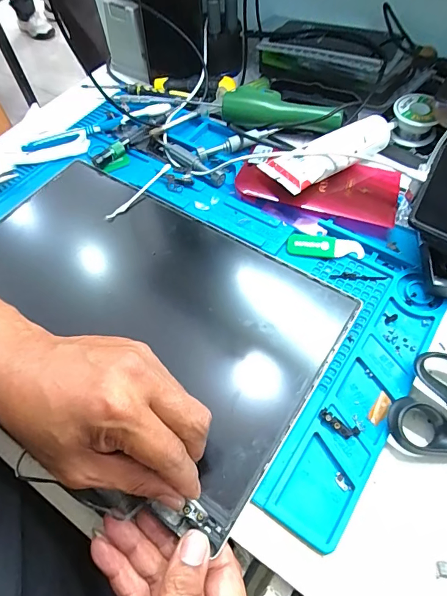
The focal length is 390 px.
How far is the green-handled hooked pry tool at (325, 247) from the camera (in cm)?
37.4
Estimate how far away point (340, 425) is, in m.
0.284
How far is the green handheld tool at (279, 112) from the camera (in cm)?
44.3
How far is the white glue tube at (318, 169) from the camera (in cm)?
41.1
